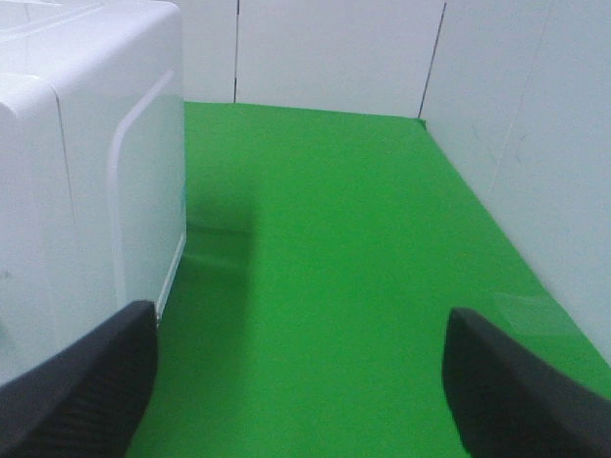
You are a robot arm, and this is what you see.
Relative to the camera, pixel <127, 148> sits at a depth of 28 centimeters.
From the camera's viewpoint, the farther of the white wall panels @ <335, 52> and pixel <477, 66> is the white wall panels @ <335, 52>.
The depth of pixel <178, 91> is 41 centimeters.
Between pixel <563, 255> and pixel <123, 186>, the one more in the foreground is pixel <123, 186>.
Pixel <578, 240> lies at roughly 48 centimeters from the camera.
